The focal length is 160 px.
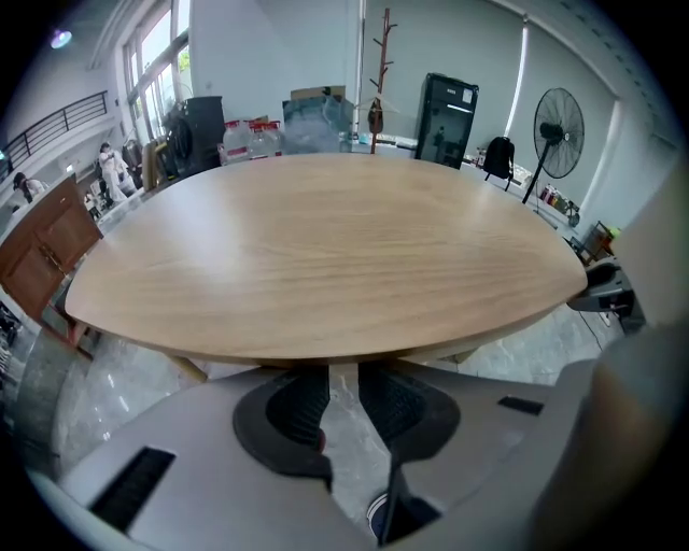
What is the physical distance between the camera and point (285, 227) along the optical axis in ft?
0.375

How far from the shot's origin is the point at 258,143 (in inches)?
43.43

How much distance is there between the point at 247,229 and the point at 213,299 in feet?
0.212

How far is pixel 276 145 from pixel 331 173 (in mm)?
1628

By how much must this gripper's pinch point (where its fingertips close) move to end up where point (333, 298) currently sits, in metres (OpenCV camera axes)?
(-0.012, -0.043, -0.035)

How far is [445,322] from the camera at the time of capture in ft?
0.216

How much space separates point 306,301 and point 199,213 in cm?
17.9

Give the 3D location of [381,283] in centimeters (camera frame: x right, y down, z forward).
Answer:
(2.0, 0.4, 8.1)

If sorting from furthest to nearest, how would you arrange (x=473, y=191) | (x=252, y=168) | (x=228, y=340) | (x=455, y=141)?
(x=455, y=141) > (x=252, y=168) > (x=473, y=191) > (x=228, y=340)

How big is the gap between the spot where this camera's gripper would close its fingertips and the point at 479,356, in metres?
0.643

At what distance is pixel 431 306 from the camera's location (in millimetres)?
73

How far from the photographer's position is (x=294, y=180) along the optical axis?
0.200 metres

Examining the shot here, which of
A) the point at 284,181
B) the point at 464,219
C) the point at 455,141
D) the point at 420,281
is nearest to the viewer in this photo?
the point at 420,281

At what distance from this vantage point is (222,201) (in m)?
0.159

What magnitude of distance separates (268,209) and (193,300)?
0.101 m

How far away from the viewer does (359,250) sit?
99 millimetres

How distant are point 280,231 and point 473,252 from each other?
143 mm

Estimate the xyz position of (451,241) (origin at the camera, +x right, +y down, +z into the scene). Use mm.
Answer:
(83, -26, 110)

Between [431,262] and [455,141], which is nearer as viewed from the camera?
[431,262]

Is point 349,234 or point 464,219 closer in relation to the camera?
point 349,234

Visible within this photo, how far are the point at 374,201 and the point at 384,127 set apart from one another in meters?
2.116

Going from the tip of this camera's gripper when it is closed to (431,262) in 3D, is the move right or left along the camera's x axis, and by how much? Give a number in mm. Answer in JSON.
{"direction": "right", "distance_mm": 47}

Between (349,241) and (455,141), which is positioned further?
(455,141)

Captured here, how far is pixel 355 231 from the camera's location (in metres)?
0.112

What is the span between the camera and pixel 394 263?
9.2 cm

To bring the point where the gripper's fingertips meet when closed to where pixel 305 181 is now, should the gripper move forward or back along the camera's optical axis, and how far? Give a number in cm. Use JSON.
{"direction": "forward", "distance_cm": 8.4}

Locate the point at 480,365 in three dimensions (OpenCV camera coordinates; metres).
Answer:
(0.489, 0.319, 0.434)
